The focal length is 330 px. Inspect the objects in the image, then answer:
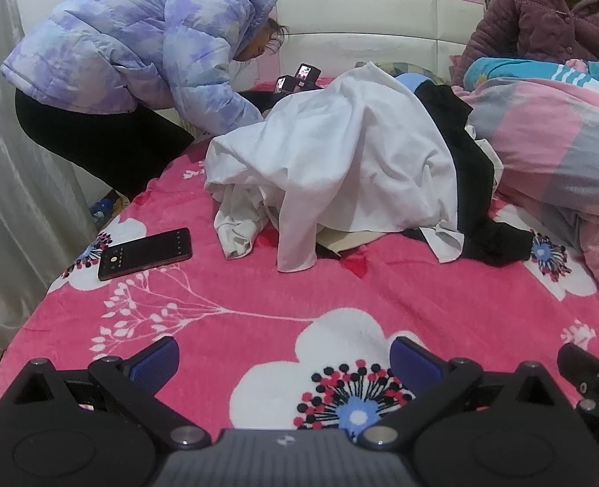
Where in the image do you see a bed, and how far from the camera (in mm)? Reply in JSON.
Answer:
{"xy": [238, 296], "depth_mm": 324}

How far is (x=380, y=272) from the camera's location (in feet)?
1.117

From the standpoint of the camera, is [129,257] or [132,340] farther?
[129,257]

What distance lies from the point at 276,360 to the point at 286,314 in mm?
49

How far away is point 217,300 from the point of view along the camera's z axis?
0.324m

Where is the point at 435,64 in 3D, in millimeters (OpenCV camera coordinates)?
(537, -708, 1075)

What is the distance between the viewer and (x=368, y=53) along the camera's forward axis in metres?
1.103

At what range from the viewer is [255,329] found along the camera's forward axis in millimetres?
294

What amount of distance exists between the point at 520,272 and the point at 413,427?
0.363 meters

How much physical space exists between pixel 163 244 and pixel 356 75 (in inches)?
13.42

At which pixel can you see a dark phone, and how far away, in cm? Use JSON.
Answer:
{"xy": [145, 254], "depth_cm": 38.6}

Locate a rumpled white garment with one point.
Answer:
(339, 156)

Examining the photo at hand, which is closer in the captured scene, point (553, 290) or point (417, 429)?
point (417, 429)

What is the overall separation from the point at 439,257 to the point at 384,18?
1097mm

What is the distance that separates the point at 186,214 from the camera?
1.490ft

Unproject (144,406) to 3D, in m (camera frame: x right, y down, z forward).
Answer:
(-0.037, 0.038, 0.065)

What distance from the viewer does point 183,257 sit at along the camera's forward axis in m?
0.378

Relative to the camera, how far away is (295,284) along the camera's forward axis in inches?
13.10

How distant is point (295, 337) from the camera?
0.939 feet

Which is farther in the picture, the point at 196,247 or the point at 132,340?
the point at 196,247

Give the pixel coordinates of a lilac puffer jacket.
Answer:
(129, 47)

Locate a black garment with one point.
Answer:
[475,183]
